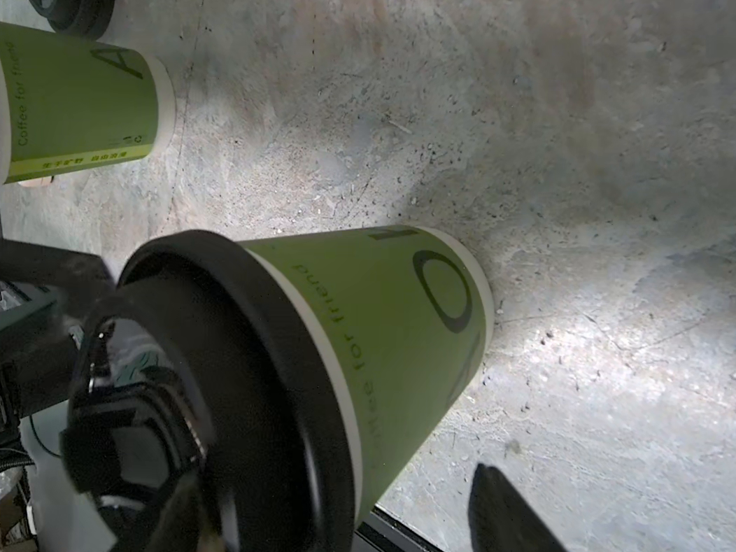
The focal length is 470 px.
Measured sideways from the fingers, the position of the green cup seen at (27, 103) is 5.8 in left.
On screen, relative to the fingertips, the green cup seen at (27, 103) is higher.
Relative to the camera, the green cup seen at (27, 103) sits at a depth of 9.1 in.
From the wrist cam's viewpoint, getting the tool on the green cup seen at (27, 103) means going up.
